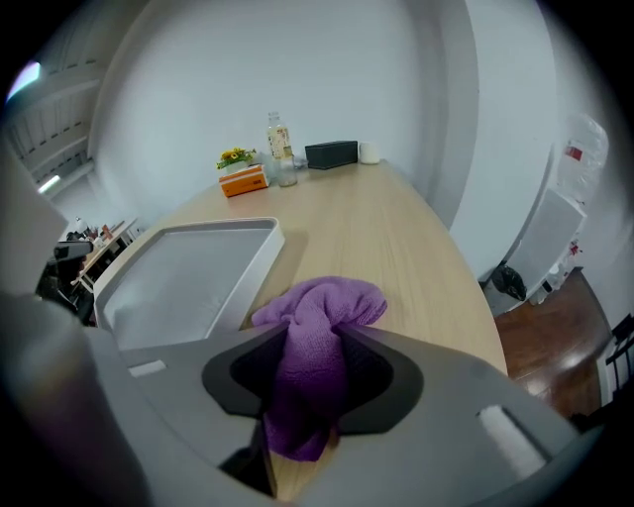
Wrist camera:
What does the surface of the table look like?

It is a smooth, light wood-toned surface with a faint grain.

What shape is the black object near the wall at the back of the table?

It is a rectangular box shape.

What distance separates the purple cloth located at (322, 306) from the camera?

0.104 m

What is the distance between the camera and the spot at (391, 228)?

0.212 m

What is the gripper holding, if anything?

A purple cloth

